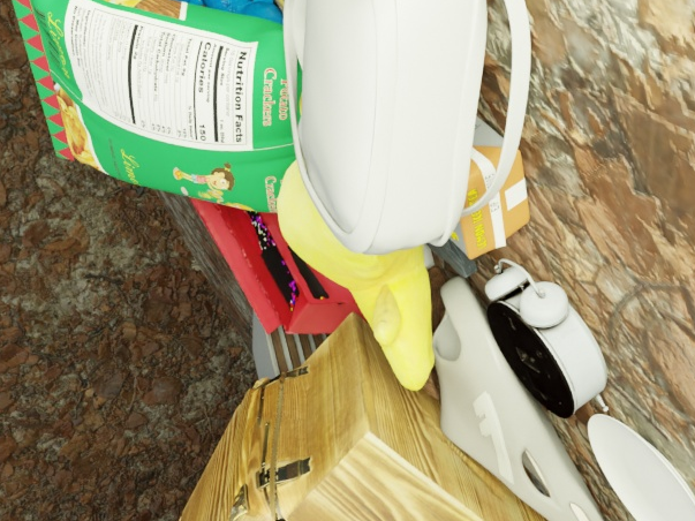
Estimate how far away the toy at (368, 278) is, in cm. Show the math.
Edges: (282, 178), (433, 363)
Real size ≈ 17.6 cm
Size in the image = √((433 − 282)² + (363 − 178)²) = 239 px
Focal length ≈ 1060 px
Distance from the camera = focal length × real size ÷ size in the image = 1060 × 17.6 ÷ 239 = 78.1 cm
